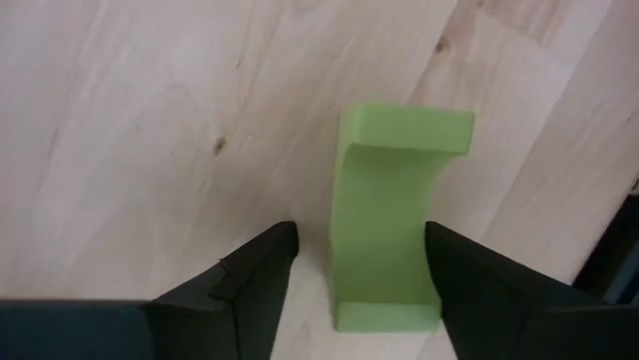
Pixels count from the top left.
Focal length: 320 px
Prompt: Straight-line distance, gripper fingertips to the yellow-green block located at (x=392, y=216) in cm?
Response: ~2.2 centimeters.

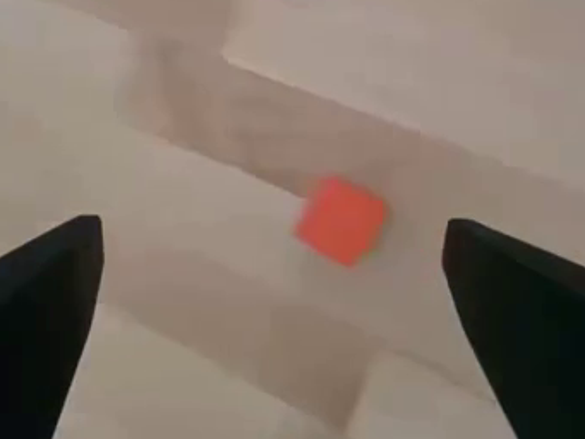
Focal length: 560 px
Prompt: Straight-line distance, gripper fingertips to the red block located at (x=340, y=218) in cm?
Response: ~15.6 centimeters.

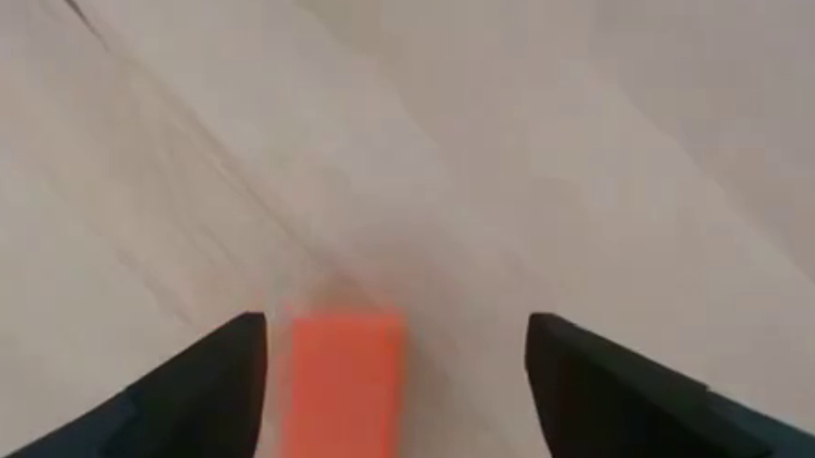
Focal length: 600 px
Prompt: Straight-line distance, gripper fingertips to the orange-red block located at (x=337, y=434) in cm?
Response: ~4.0 centimeters.

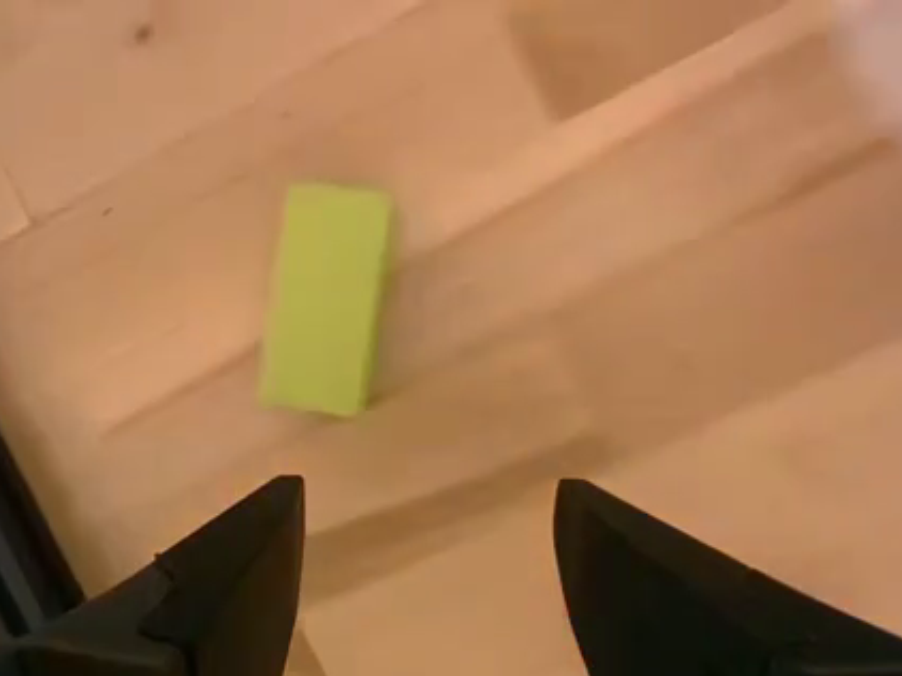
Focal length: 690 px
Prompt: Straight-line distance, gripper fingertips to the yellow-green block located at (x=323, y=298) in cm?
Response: ~9.3 centimeters.

